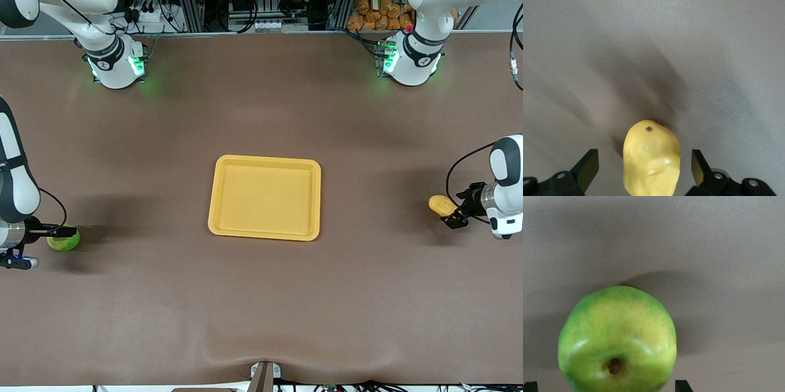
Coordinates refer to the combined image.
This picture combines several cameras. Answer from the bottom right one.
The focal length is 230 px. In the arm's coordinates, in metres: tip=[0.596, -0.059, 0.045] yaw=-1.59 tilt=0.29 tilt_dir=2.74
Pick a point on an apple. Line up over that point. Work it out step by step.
Apple: pixel (618, 346)
Where the gripper would land: (607, 384)
Error right in the picture ≈ 0.010 m
Error up in the picture ≈ 0.041 m
Picture right, in the arm's axes = (cos(yaw), sin(yaw)) = (cos(-1.59), sin(-1.59)) = (-0.019, -1.000)
Picture up, in the arm's axes = (-sin(yaw), cos(yaw)) = (1.000, -0.019)
Move = error right × picture right + error up × picture up = 0.010 × (-0.019, -1.000) + 0.041 × (1.000, -0.019) = (0.041, -0.011) m
New position = tip + move = (0.596, -0.059) + (0.041, -0.011) = (0.637, -0.070) m
Distance to move = √(0.041² + (-0.011)²) = 0.042 m
Lined up before the move (within 0.02 m)? 0.042 ≥ 0.02, so no
